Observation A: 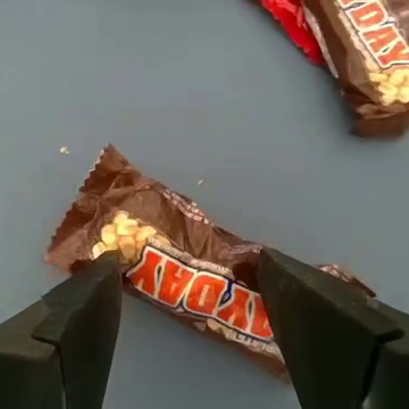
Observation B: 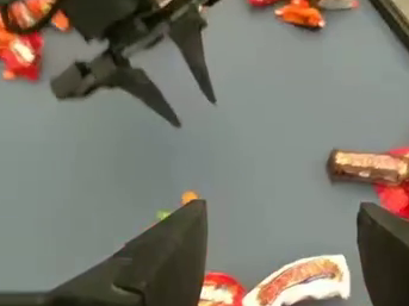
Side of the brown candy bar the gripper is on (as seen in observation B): left
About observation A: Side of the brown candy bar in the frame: right.
